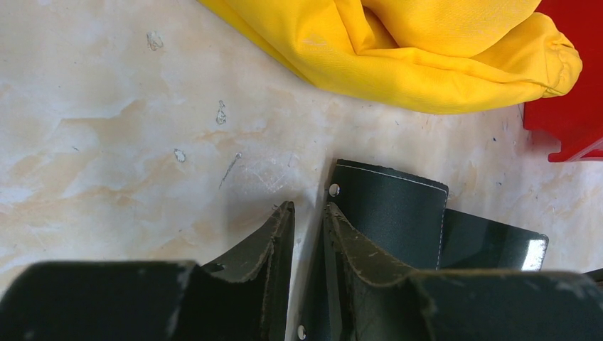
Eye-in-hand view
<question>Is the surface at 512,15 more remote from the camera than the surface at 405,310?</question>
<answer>Yes</answer>
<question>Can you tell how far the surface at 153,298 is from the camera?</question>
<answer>3.4 cm</answer>
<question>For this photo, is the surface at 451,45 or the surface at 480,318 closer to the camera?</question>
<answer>The surface at 480,318</answer>
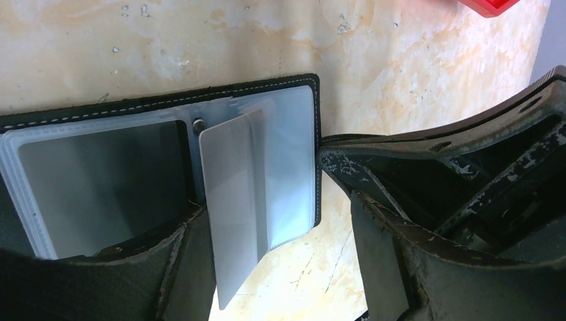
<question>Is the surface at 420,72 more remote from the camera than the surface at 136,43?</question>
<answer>Yes</answer>
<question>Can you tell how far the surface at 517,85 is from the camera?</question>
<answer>42.8 cm</answer>
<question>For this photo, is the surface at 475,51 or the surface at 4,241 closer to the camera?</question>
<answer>The surface at 4,241</answer>
